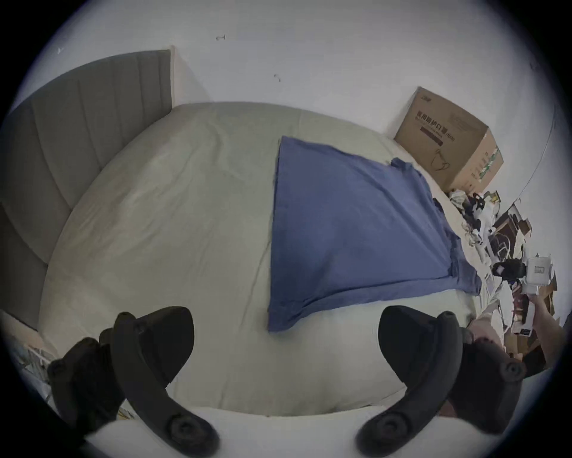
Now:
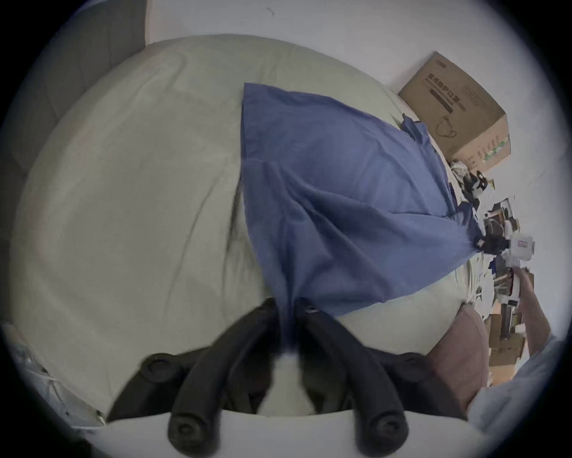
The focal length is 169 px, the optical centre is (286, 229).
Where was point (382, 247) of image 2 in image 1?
[383, 284]
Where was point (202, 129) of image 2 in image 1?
[252, 211]
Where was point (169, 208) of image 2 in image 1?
[242, 268]
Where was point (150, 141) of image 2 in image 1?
[215, 218]
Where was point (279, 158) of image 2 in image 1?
[307, 232]
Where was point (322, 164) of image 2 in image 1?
[336, 231]
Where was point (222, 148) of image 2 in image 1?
[270, 227]
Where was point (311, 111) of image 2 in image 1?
[324, 188]
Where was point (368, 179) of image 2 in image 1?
[369, 236]
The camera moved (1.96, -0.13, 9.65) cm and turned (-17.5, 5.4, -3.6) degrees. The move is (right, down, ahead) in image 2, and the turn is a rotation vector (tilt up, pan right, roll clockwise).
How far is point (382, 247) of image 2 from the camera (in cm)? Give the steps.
In image 1: (383, 284)
Lens distortion: too large to triangulate
Depth by eye ≈ 18.7 cm
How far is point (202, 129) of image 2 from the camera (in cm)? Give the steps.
In image 1: (252, 211)
Lens distortion: too large to triangulate
Depth by eye ≈ 16.1 cm
